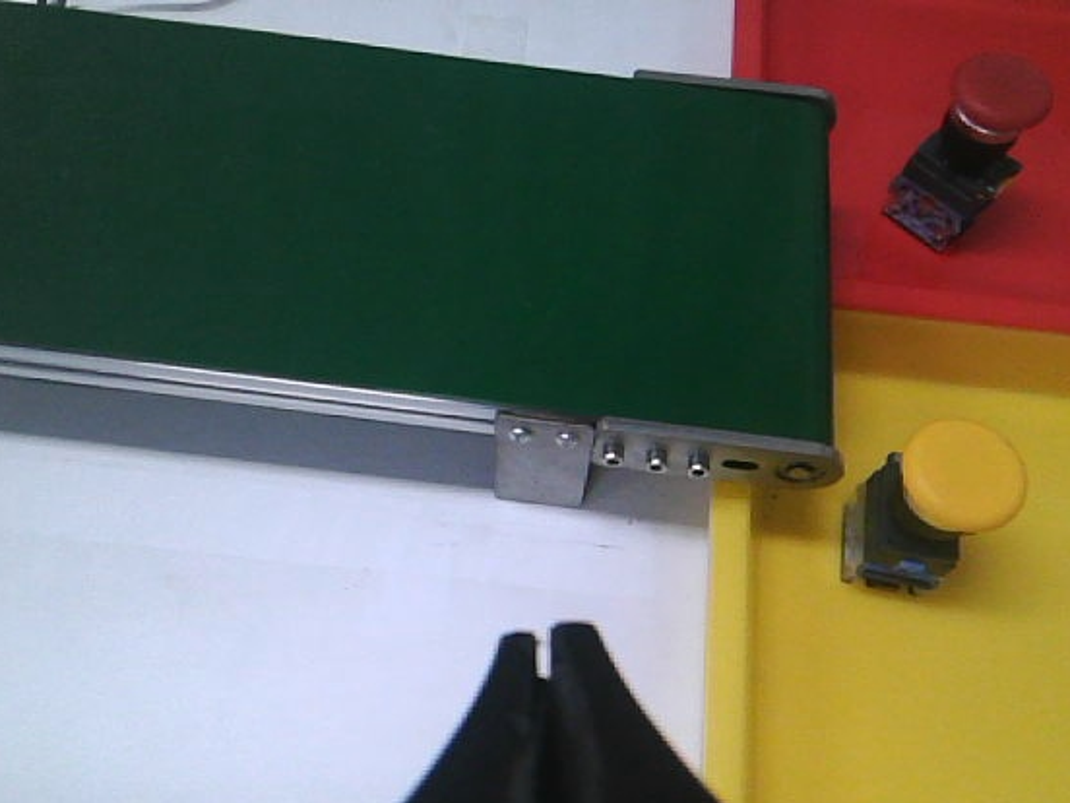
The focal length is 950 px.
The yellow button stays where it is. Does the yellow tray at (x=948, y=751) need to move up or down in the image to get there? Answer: up
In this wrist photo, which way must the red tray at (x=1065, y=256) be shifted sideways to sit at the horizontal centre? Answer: left
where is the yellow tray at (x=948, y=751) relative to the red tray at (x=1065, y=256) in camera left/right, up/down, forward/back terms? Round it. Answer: 0.09 m to the left, then 0.19 m down, then 0.10 m back
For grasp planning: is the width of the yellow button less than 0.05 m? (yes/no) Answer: yes
